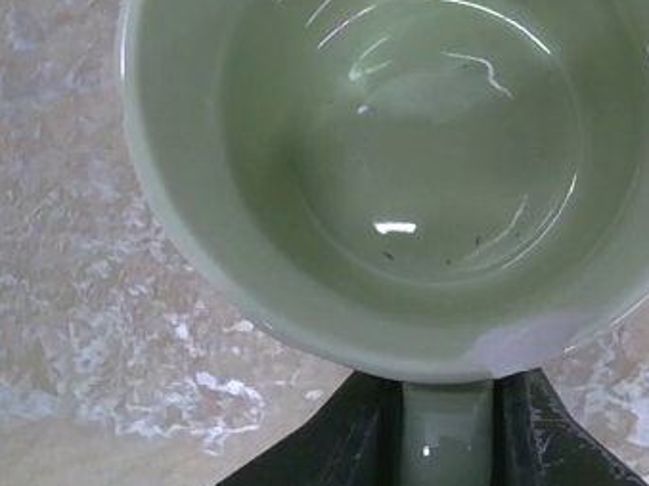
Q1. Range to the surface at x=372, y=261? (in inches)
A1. Roughly 6 inches from the viewpoint.

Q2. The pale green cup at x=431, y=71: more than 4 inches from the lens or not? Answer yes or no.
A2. Yes.

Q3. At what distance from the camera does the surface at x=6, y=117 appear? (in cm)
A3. Roughly 22 centimetres from the viewpoint.

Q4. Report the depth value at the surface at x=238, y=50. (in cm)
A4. About 14 centimetres from the camera.

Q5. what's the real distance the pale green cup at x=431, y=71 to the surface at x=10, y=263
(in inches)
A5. I'd say 5 inches.

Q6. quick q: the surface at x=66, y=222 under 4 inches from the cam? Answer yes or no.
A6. No.

